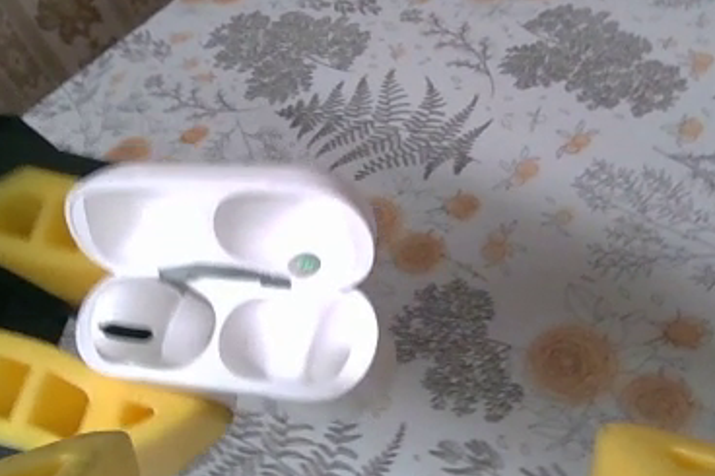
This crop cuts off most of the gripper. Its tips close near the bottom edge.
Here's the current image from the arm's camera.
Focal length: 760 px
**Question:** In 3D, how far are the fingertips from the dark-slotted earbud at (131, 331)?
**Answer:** Approximately 61 millimeters.

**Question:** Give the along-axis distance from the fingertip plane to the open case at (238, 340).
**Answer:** Approximately 42 millimeters.

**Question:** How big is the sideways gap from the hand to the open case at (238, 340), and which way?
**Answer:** Left: 22 millimeters.

